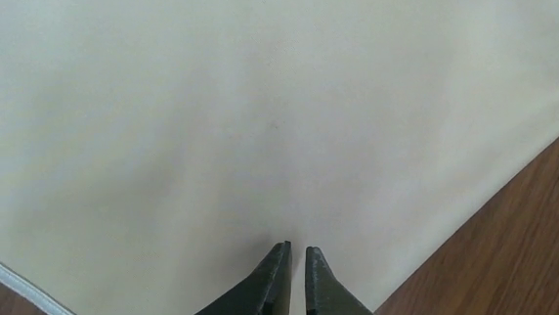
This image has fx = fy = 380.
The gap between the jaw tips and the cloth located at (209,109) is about 6.6 centimeters.
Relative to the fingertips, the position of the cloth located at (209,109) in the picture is higher.
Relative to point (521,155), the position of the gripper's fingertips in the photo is lower.
